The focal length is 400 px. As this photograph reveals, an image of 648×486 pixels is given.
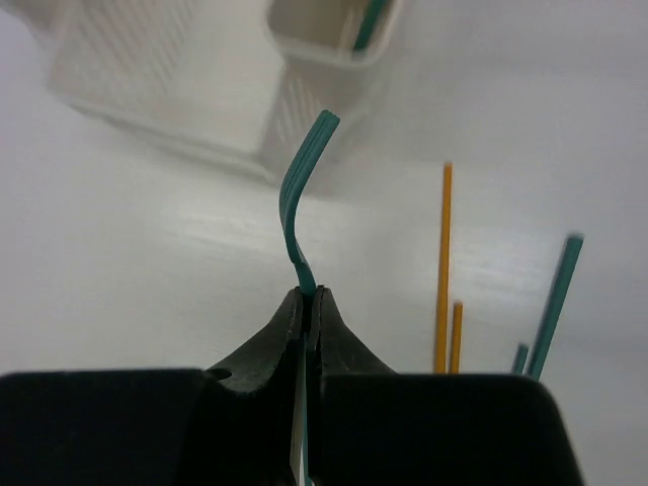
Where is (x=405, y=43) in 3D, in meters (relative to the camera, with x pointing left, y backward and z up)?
(-0.054, -0.269, 0.137)

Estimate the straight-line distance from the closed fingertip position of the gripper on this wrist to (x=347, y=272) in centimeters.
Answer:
11.9

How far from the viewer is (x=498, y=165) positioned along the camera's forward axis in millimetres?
256

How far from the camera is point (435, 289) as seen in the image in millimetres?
258

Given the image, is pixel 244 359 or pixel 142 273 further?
pixel 142 273

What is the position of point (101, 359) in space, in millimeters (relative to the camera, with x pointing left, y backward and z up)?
(164, -290, -83)

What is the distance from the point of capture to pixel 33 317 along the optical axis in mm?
300

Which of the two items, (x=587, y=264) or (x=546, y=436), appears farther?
(x=587, y=264)

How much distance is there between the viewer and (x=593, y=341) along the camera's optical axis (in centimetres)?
24.3

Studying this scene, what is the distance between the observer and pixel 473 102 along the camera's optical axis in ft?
0.854

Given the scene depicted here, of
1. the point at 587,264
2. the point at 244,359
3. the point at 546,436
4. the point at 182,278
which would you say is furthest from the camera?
the point at 182,278

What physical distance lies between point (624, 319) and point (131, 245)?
1.086 feet

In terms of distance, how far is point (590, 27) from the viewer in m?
0.252

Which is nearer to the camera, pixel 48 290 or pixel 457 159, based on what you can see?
pixel 457 159

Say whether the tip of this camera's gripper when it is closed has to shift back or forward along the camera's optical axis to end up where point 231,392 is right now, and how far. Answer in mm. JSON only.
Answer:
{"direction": "back", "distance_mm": 106}

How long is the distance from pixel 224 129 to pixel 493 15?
0.196m

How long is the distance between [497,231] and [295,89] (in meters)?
0.157

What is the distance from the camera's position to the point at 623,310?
0.791 ft

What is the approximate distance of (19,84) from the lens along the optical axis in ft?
1.023

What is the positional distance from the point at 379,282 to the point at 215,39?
20.8 cm

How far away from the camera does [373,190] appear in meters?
0.267

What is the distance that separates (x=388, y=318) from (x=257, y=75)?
0.624ft

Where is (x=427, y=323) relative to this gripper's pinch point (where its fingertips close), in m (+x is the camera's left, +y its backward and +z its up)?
(-0.071, -0.108, -0.031)

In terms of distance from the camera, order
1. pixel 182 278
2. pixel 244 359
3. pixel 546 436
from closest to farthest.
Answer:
pixel 546 436, pixel 244 359, pixel 182 278

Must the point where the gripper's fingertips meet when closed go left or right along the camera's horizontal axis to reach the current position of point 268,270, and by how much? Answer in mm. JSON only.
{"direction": "left", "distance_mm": 34}

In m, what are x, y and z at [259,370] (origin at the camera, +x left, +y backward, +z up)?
(0.012, -0.075, -0.023)

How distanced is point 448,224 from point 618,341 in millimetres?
124
